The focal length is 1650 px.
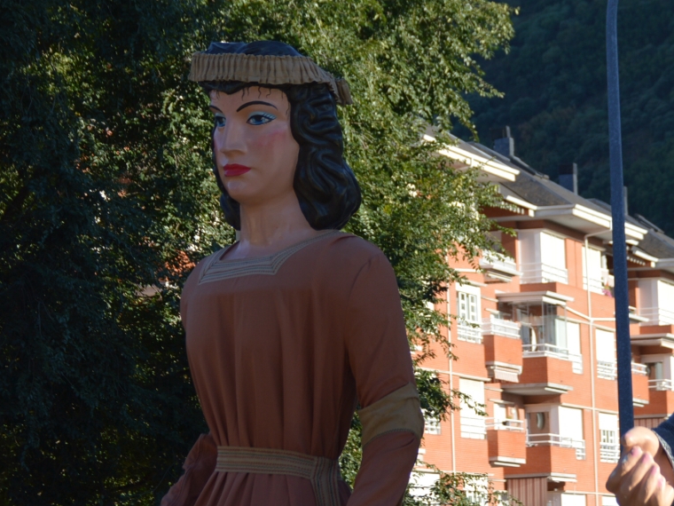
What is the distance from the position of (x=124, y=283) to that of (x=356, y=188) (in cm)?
933

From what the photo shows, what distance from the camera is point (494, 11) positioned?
67.3 ft

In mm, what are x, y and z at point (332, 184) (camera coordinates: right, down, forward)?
(-14, -206, 4959)

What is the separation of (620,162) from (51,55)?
17.3 feet

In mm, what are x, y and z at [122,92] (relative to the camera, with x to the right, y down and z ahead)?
(-1920, -1441, 15046)

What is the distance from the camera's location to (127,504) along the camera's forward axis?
1437 centimetres

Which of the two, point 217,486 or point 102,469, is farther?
point 102,469

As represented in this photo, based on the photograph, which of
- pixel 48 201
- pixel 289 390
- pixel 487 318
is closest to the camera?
pixel 289 390

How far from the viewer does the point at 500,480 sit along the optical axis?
166ft

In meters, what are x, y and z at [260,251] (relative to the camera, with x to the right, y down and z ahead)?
(-0.22, 0.00, 4.84)

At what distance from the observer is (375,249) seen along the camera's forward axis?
4756mm

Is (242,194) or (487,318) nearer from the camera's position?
(242,194)

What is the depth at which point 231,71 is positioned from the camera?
4916mm

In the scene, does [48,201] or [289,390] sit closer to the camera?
[289,390]

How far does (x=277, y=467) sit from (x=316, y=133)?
1.03 m

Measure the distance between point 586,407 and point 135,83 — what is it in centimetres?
4175

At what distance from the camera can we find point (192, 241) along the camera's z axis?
15157 millimetres

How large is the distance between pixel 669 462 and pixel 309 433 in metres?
1.52

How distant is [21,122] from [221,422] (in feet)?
28.5

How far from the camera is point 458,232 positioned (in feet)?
62.9

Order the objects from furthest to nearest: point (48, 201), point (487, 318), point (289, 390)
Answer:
1. point (487, 318)
2. point (48, 201)
3. point (289, 390)

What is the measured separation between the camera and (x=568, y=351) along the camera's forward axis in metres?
54.4

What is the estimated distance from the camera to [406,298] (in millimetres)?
16926
